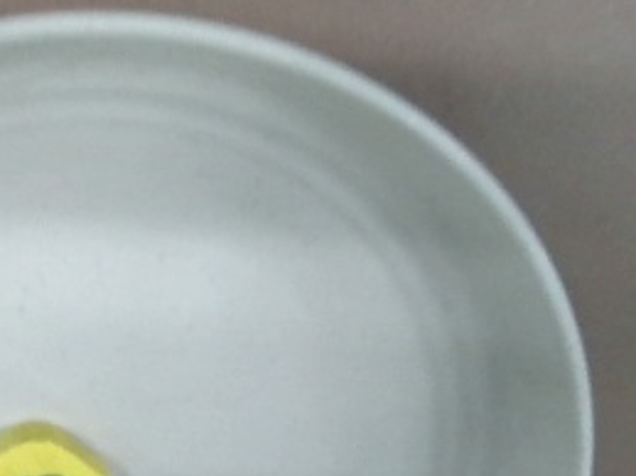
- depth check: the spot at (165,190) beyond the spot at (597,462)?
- no
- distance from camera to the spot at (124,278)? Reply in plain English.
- Approximately 17.6 centimeters.
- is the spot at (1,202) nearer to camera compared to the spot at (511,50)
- yes
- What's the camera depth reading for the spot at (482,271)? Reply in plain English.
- 18.5 centimeters.
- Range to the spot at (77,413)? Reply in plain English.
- Somewhere near 18.2 centimeters.
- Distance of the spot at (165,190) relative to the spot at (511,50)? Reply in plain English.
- Close to 7.3 centimeters.
